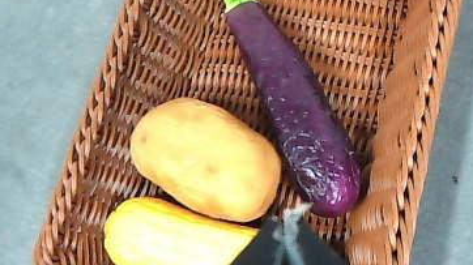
- Give a pixel on the potato, and its distance along the optical axis in inches.
- (205, 159), 12 inches
- Find the eggplant and give the pixel.
- (295, 106)
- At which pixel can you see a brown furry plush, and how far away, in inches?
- I don't see a brown furry plush.
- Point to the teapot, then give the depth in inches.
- I don't see any teapot in this image.
